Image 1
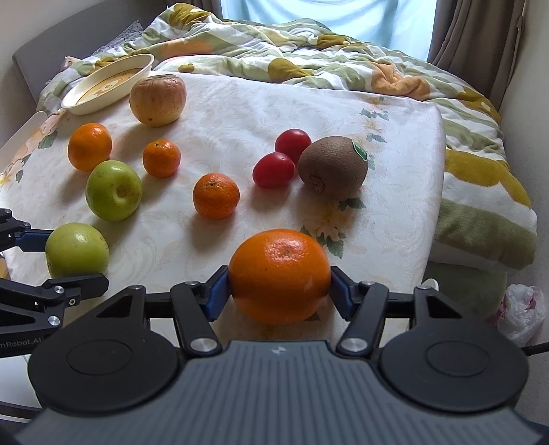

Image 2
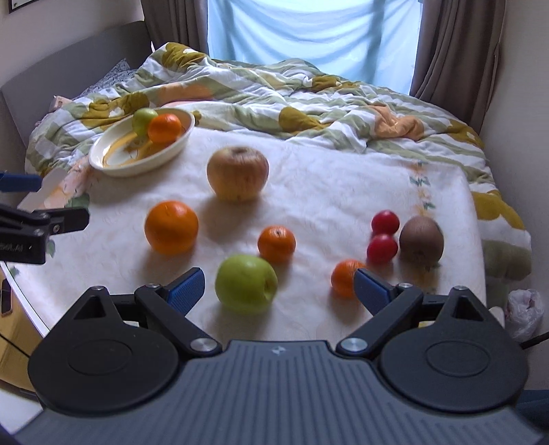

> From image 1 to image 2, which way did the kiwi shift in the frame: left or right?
right
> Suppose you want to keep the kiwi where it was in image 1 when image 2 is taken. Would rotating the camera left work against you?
yes
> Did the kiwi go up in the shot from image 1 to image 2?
no
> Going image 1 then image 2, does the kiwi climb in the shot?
no
